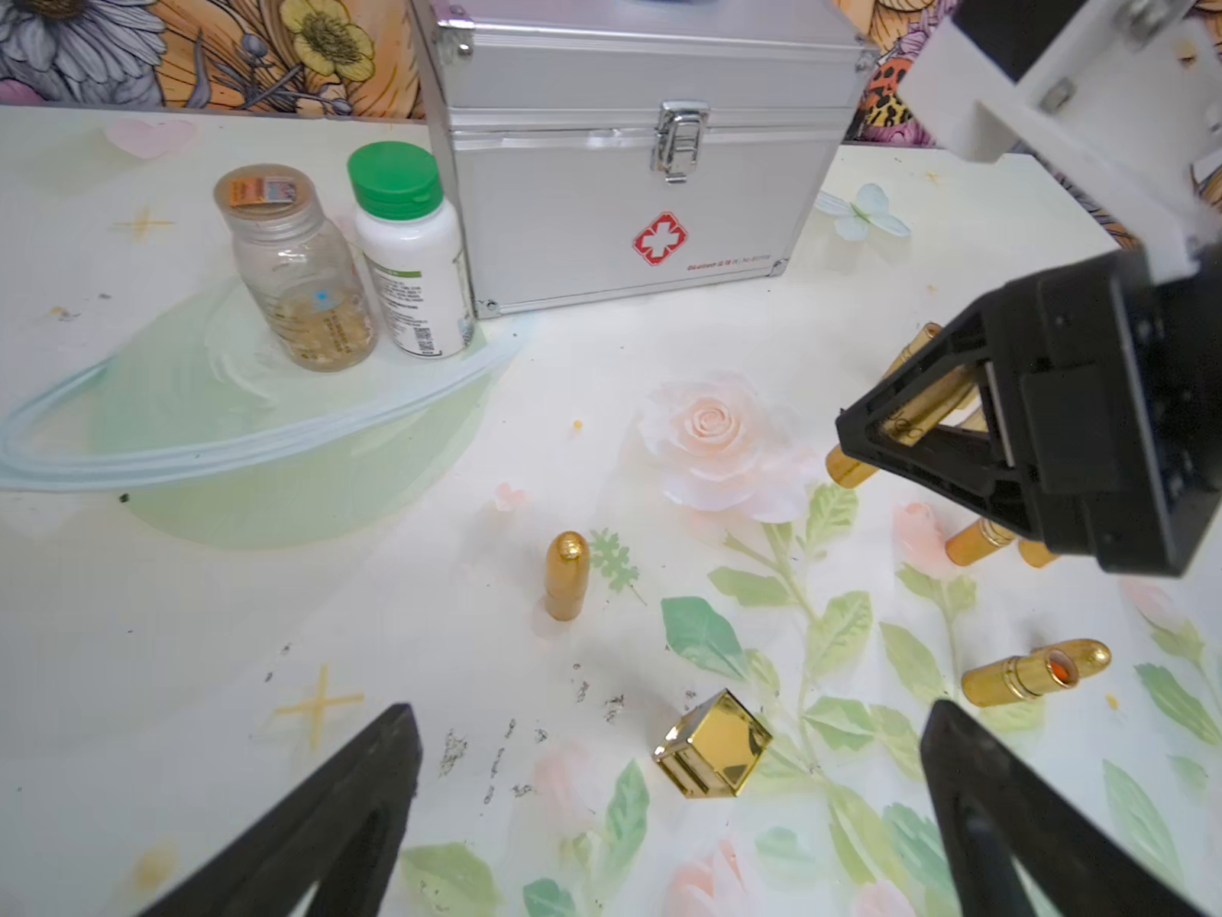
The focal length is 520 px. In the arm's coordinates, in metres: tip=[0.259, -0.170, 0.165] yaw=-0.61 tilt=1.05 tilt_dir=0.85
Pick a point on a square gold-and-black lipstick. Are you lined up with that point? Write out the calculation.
Square gold-and-black lipstick: at (710, 743)
Going straight down, the gripper lands at: (609, 772)
Error right in the image ≈ 0.028 m
Error up in the image ≈ 0.006 m
Image right, in the arm's axes = (cos(yaw), sin(yaw)) = (cos(-0.61), sin(-0.61)) = (0.820, -0.573)
Image up, in the arm's axes = (-sin(yaw), cos(yaw)) = (0.573, 0.820)
Move = error right × image right + error up × image up = 0.028 × (0.820, -0.573) + 0.006 × (0.573, 0.820) = (0.026, -0.011) m
Goal = tip + move = (0.259, -0.170) + (0.026, -0.011) = (0.285, -0.181) m
Distance to move = √(0.026² + (-0.011)²) = 0.028 m
Lined up (within 0.02 m)? 0.028 ≥ 0.02, so no
